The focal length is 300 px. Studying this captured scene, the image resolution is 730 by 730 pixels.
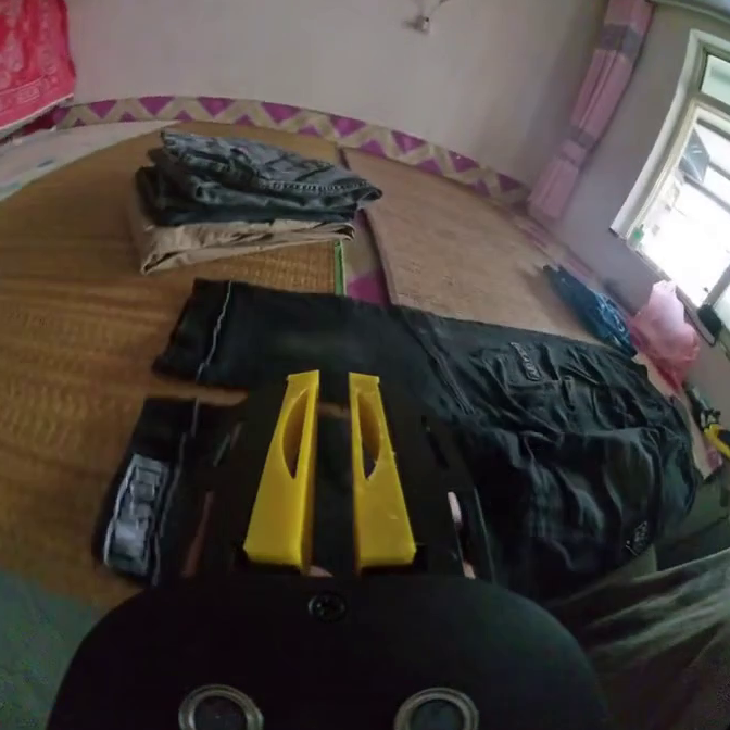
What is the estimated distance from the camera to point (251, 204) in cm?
46.5

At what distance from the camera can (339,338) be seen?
41.0cm

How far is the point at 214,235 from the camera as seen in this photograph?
0.433 m

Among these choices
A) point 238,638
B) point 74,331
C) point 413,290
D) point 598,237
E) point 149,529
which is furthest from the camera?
point 598,237

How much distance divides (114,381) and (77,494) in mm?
129

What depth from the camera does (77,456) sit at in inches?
7.73

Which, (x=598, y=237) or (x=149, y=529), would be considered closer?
(x=149, y=529)

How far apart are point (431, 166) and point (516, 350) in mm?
2101

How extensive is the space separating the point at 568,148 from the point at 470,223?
5.080 ft

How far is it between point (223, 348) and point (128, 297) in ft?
0.609

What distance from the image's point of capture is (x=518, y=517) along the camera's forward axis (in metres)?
0.313

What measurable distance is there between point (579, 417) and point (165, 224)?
0.801 metres

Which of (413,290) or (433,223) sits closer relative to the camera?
(413,290)

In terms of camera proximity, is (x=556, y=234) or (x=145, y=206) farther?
(x=556, y=234)

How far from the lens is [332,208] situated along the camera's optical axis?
0.571 m

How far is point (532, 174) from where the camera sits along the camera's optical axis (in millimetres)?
2107

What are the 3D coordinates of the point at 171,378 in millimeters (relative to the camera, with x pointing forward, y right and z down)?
(289, -209, 14)

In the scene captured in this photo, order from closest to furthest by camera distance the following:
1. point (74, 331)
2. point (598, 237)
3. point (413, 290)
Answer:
1. point (74, 331)
2. point (413, 290)
3. point (598, 237)

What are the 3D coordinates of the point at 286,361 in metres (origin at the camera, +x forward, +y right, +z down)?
(0.349, -0.092, -0.005)

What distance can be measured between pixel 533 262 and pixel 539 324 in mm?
615

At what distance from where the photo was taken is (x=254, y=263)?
48.0cm

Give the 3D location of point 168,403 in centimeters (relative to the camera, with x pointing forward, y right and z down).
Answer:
(26.5, -19.5, 3.8)

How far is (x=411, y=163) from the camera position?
2020mm
